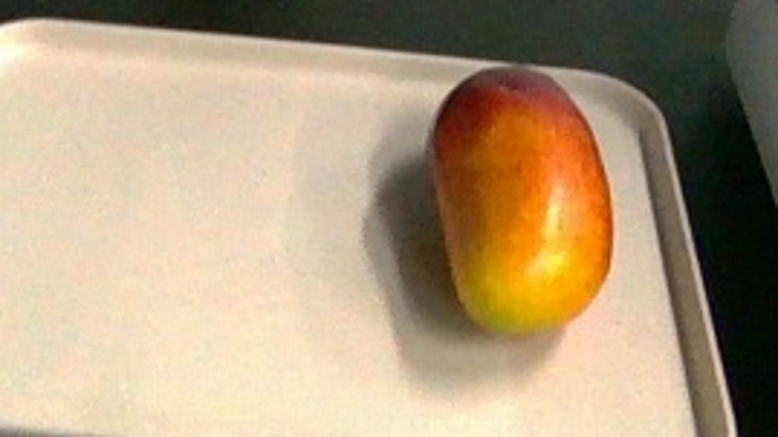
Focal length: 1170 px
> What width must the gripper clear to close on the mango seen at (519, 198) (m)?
about 0.058 metres
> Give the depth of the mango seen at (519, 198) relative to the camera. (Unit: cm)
about 38.1 centimetres
